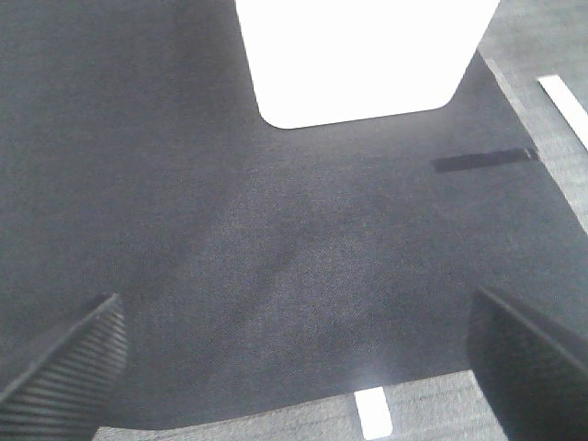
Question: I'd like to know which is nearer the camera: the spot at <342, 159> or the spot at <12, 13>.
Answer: spot at <342, 159>

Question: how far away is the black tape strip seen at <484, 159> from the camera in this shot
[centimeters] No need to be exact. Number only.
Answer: 47

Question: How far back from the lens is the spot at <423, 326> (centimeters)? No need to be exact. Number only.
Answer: 38

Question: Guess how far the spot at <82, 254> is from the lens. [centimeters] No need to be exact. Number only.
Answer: 42

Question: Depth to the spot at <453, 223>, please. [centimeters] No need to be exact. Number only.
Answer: 43

